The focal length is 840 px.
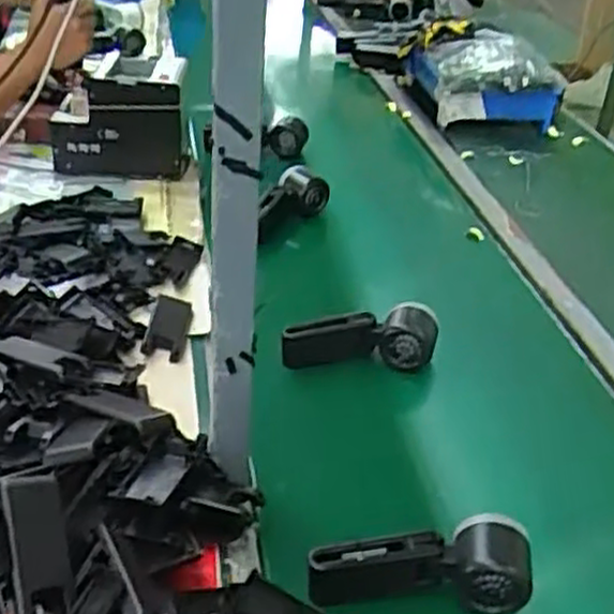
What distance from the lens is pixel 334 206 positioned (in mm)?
1158

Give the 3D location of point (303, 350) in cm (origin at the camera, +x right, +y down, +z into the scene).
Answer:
(-0.3, 4.5, 86.0)

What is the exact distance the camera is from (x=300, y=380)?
87.5 centimetres

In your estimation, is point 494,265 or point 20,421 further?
point 494,265

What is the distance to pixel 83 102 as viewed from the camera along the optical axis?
114.8cm

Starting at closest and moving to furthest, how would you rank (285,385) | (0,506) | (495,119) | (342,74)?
(0,506) < (285,385) < (495,119) < (342,74)

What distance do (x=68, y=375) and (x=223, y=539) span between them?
0.223 metres

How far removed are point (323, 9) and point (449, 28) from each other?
2.532 feet

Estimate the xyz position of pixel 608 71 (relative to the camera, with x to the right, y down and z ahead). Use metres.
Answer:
(0.762, -0.597, 2.101)

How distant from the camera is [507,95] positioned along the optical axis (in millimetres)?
1366

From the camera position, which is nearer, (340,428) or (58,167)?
(340,428)

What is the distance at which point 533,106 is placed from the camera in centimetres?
138.8

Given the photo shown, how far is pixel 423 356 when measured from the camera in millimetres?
858

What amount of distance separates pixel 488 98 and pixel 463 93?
0.042m

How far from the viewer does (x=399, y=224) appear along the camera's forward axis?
126.0 cm

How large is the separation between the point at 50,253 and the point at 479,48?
81.2cm

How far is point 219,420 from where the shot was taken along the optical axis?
0.651 metres

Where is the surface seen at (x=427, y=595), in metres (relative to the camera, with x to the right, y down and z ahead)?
(0.089, 0.214, 0.616)

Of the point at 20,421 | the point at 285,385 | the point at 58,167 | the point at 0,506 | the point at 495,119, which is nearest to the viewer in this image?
the point at 0,506

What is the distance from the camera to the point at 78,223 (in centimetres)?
101.8

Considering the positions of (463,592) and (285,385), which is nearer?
(463,592)

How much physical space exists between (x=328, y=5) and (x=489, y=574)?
5.730ft

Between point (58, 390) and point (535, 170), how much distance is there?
0.868m
